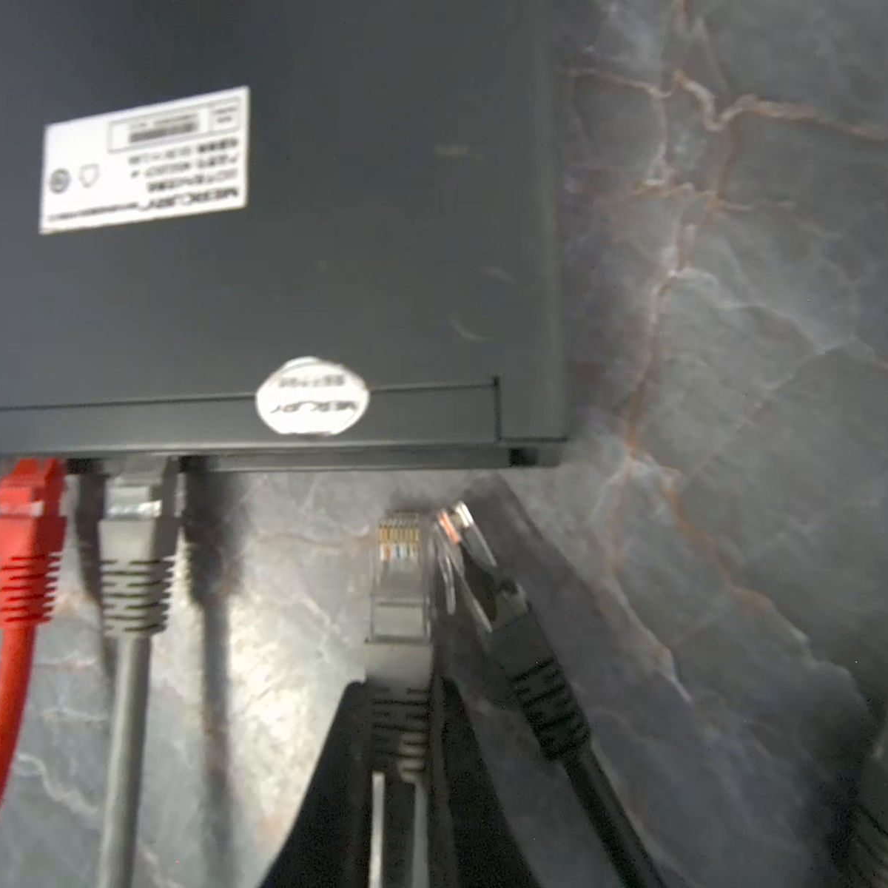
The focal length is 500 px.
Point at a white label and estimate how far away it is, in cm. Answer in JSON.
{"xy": [143, 160], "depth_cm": 9.7}
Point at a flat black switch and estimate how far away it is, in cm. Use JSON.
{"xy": [330, 268], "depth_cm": 8.6}
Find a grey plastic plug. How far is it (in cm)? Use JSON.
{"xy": [395, 568], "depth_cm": 9.6}
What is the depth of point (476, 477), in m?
0.103
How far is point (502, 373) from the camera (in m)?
0.079
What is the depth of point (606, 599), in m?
0.095
